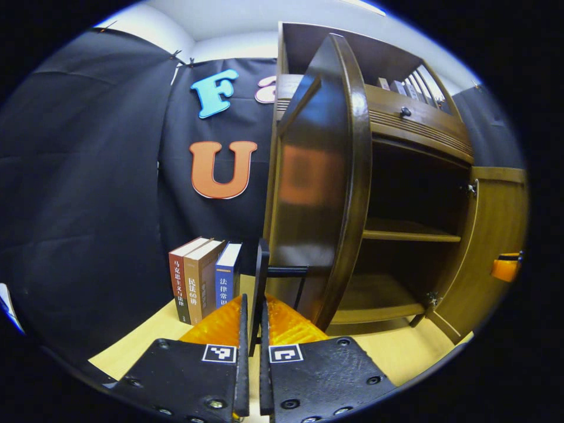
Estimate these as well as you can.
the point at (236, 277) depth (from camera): 0.41 m
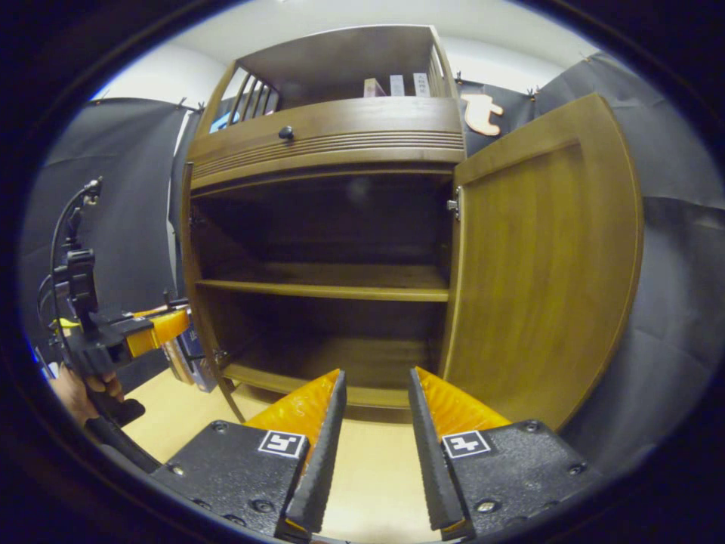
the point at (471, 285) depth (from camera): 0.29 m
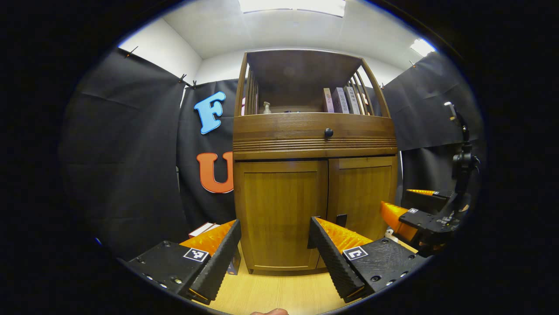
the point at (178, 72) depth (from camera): 1.02 m
